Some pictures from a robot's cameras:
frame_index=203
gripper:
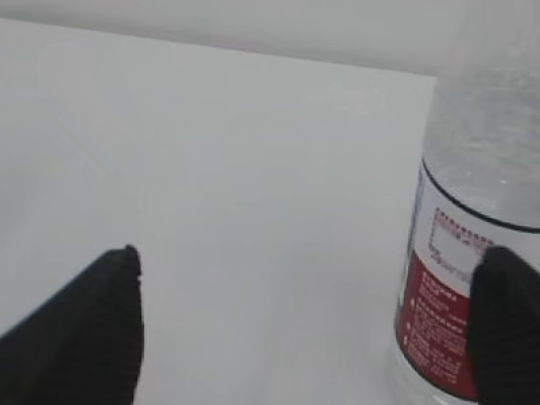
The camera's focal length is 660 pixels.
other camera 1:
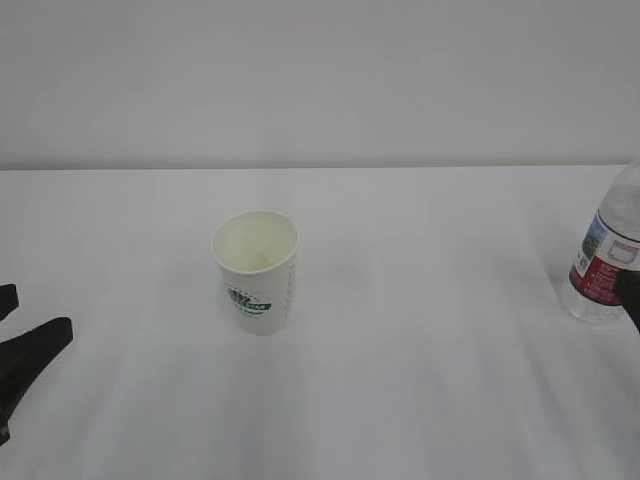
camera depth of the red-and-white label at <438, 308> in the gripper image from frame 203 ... 9.3 inches
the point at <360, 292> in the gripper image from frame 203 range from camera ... 13.2 inches
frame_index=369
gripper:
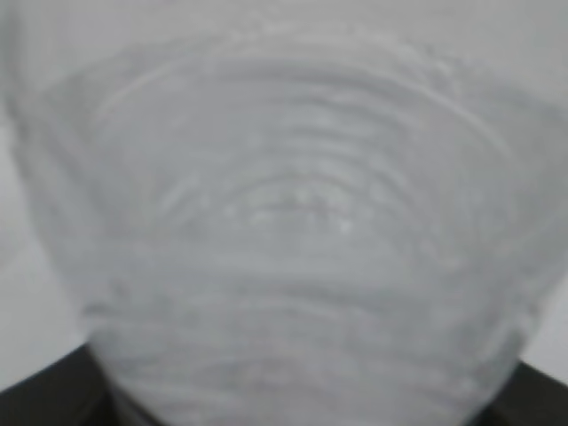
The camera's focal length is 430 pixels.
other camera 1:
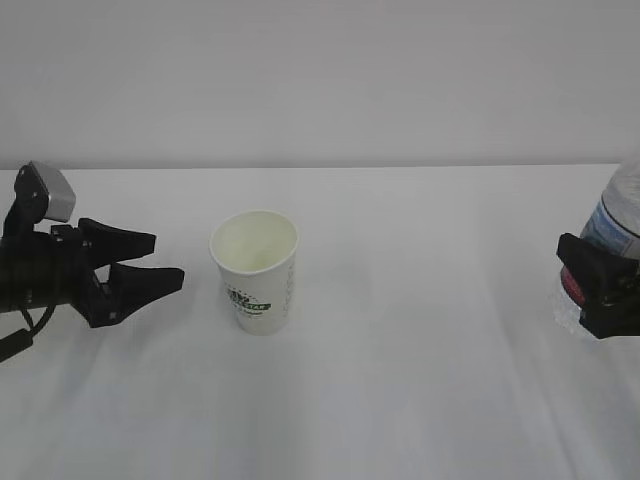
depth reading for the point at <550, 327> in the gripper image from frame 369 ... 12.2 inches
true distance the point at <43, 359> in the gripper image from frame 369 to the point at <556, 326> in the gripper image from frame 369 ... 13.6 inches
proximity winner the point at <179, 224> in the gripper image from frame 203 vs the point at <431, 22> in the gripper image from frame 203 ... The point at <179, 224> in the gripper image from frame 203
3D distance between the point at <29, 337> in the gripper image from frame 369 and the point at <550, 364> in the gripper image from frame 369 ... 13.5 inches
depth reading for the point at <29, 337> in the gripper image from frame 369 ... 11.6 inches
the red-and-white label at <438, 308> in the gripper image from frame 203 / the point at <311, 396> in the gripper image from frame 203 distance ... 3.3 inches
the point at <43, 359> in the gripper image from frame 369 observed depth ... 11.0 inches
